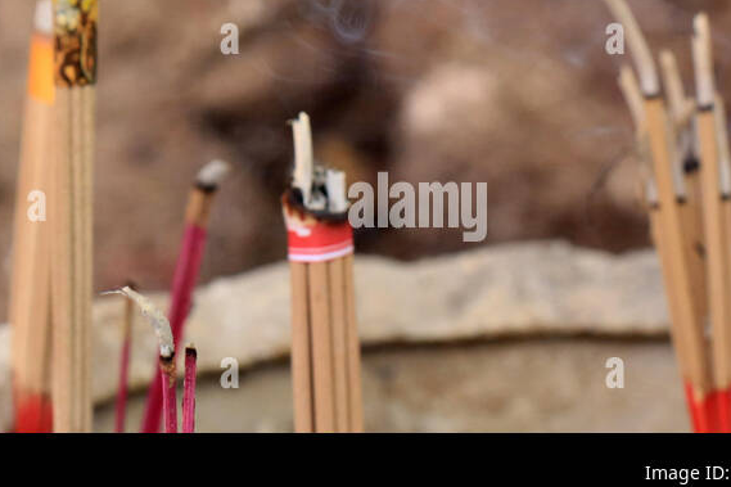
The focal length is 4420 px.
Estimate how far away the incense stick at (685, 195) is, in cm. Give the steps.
Opposite edges: (667, 50), (706, 343)
Actual size ≈ 6.9 cm
Size in the image = √((706 − 667)² + (343 − 50)²) = 296 px
Depth = focal length × actual size ÷ size in the image = 4420 × 6.9 ÷ 296 = 103.0 cm
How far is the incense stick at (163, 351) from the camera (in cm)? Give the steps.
Opposite edges: (126, 286), (172, 433)
Actual size ≈ 3.2 cm
Size in the image = √((172 − 126)² + (433 − 286)²) = 154 px
Depth = focal length × actual size ÷ size in the image = 4420 × 3.2 ÷ 154 = 91.8 cm
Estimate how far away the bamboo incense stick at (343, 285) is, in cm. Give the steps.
Opposite edges: (338, 171), (349, 431)
Actual size ≈ 5.7 cm
Size in the image = √((349 − 338)² + (431 − 171)²) = 260 px
Depth = focal length × actual size ÷ size in the image = 4420 × 5.7 ÷ 260 = 96.9 cm
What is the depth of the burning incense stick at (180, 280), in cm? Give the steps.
Opposite edges: (214, 160), (144, 433)
Actual size ≈ 6.4 cm
Size in the image = √((214 − 144)² + (433 − 160)²) = 282 px
Depth = focal length × actual size ÷ size in the image = 4420 × 6.4 ÷ 282 = 100.3 cm
